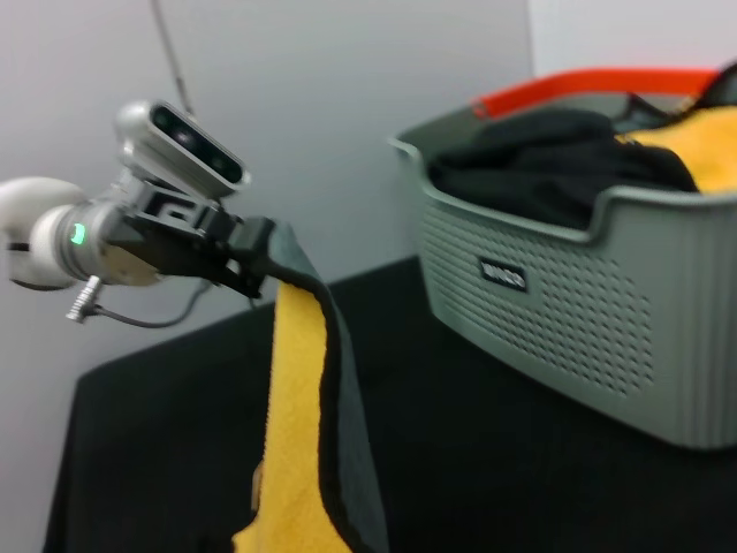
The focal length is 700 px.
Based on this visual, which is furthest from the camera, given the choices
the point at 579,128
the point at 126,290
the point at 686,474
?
the point at 126,290

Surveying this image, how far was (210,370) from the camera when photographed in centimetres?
71.1

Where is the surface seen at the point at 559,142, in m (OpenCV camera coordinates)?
(0.135, -0.101, 0.519)

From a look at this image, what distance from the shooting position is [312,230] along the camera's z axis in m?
0.800

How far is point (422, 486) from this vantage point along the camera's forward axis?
48.0cm

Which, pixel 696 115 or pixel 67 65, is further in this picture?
pixel 67 65

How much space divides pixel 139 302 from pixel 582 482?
1.722ft

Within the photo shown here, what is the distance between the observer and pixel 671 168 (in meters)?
0.450

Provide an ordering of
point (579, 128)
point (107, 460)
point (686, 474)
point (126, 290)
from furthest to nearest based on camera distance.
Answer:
point (126, 290) > point (107, 460) > point (579, 128) > point (686, 474)

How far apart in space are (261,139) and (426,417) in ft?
1.186

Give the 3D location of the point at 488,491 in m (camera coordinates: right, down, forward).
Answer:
(0.074, 0.140, 0.463)

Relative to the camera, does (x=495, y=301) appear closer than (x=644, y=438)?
No

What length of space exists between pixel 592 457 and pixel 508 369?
0.414 ft

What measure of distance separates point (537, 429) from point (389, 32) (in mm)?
452

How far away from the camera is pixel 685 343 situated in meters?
0.418

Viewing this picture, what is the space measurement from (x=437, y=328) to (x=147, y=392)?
294 millimetres

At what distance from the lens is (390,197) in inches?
32.08

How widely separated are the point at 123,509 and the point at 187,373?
0.187m

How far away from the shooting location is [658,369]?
44.1 cm

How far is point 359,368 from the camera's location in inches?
24.89

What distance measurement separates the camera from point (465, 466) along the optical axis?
48.9 centimetres

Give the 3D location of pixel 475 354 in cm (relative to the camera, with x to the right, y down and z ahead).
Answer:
(8.7, 6.7, 61.8)
